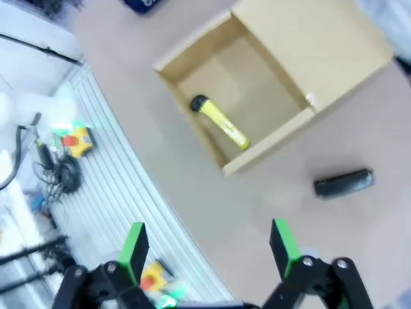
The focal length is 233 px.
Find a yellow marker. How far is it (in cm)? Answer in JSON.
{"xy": [219, 123], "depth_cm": 45.4}
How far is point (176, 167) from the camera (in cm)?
49.7
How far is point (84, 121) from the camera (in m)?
0.740
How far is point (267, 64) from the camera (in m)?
0.423
